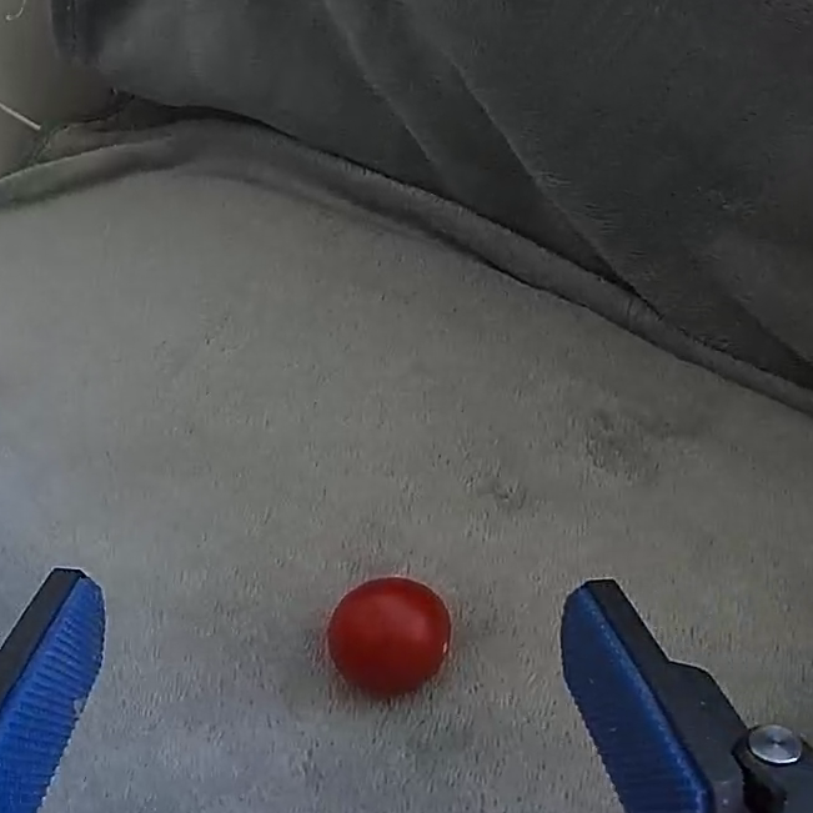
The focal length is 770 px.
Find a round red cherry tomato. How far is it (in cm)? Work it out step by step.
Pixel: (387, 636)
Edges: (345, 593), (432, 680)
Apparent size = sqrt((432 - 345)^2 + (680 - 593)^2) = 123 px
True size: about 2.5 cm
Distance = focal length * true size / apparent size = 770 * 2.5 / 123 = 15.7 cm
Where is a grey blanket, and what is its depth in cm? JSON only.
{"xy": [447, 399], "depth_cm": 21.0}
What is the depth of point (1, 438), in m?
0.220
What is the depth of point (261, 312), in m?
0.244
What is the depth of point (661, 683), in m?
0.078
